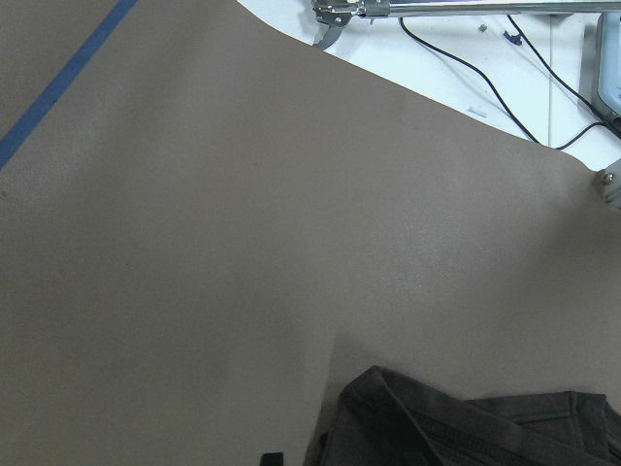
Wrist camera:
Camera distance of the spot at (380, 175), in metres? 0.297 metres
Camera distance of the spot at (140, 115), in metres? 0.267 metres
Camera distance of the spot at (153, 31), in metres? 0.296 metres
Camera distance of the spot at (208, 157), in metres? 0.267 metres
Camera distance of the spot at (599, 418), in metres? 0.263 metres
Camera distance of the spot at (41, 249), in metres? 0.220 metres
